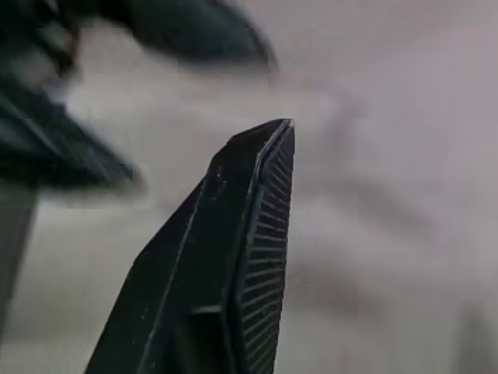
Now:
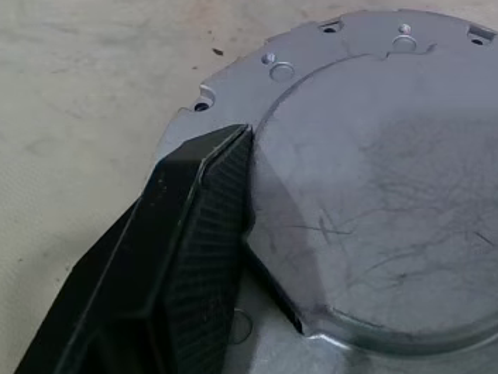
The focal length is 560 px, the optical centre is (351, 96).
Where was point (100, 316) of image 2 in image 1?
on the gripper
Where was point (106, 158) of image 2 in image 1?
out of view
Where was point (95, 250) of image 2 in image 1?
on the gripper
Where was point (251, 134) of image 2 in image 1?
on the gripper
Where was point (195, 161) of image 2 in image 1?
on the gripper
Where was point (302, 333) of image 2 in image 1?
out of view
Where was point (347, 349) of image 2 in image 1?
out of view
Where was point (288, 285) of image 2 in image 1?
out of view
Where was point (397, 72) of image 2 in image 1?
out of view
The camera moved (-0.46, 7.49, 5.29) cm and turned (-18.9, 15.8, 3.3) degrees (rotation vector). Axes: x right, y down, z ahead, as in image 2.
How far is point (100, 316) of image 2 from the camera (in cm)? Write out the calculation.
Same point in image 1: it moves with the camera, so can't triangulate
Estimated depth ~ 5.8 cm
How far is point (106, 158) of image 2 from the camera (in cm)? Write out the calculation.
Same point in image 1: out of view, so can't triangulate
Estimated depth ~ 13.6 cm
